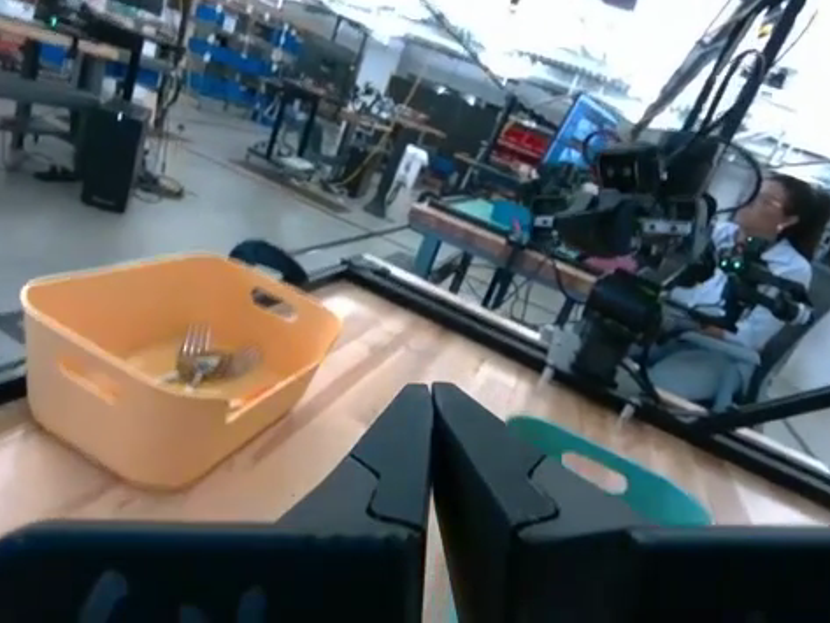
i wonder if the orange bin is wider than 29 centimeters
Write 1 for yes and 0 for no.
0
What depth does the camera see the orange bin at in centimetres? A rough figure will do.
40 centimeters
